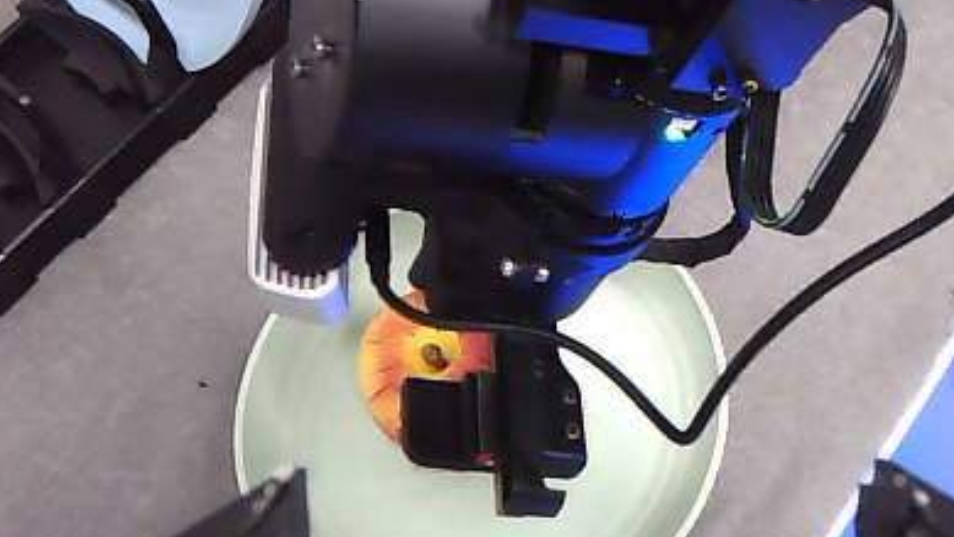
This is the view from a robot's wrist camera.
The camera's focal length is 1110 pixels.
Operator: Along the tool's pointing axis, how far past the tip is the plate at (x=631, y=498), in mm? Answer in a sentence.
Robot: To be level with the plate at (x=631, y=498), the gripper must still advance 268 millimeters.
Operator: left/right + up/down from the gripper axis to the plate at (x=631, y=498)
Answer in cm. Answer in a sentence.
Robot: It's 1.8 centimeters to the right and 16.6 centimeters down in the gripper's frame.
